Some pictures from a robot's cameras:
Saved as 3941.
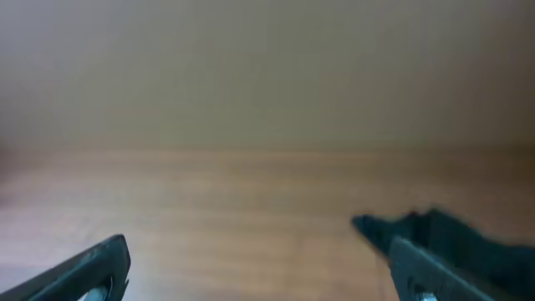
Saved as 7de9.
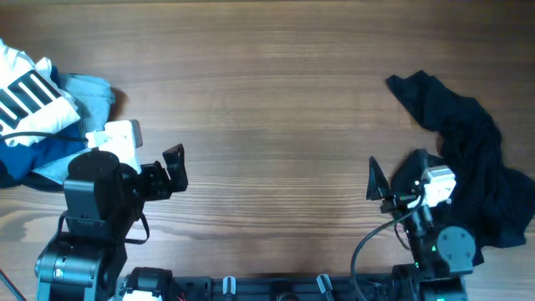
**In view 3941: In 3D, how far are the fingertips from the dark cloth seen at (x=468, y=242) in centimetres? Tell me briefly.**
About 30.9 cm straight-line.

